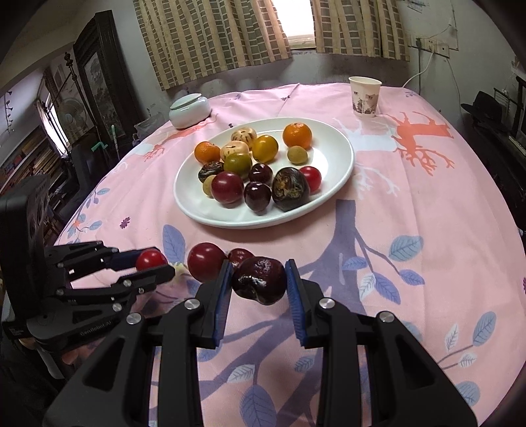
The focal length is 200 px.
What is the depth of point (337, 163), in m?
0.247
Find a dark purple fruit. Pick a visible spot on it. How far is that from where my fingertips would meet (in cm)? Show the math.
Where the fingertips would meet: pixel (262, 270), depth: about 12.9 cm
Dark purple fruit: pixel (260, 280), depth: about 10.6 cm
Ahead = object depth - fingertip depth = 10.6 - 12.9 = -2.3 cm
Right of the fingertips: about -0.1 cm
Down from the fingertips: about -0.1 cm
Total distance = sqrt(ahead^2 + right^2 + down^2) = sqrt((-2.3)^2 + (-0.1)^2 + (-0.1)^2) = 2.3 cm
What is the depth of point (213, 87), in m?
1.118
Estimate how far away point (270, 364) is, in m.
0.126
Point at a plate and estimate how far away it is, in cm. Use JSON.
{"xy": [342, 174], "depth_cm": 21.2}
